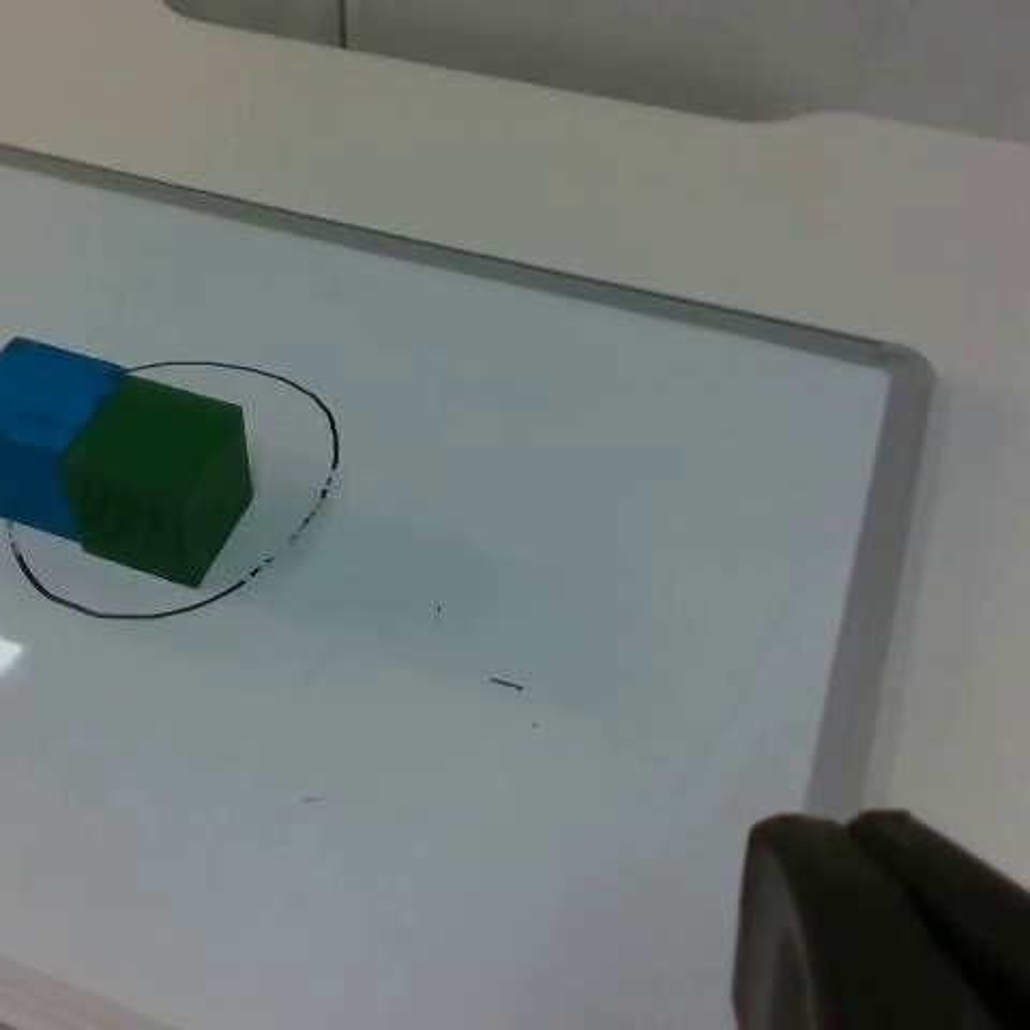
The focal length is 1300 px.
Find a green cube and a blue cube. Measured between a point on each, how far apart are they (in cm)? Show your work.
Green cube: at (155, 471), depth ~ 44.6 cm
Blue cube: at (16, 419), depth ~ 45.9 cm
Offset across the image ~ 5.4 cm
Depth offset = 45.9 - 44.6 = 1.3 cm
Straight-line distance = sqrt(offset across the image**2 + depth offset**2) = sqrt(5.4**2 + 1.3**2) = 5.6 cm
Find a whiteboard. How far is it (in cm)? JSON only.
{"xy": [445, 777], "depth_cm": 41.7}
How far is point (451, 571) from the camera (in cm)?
47.5
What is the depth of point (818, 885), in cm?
10.2
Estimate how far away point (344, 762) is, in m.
0.42
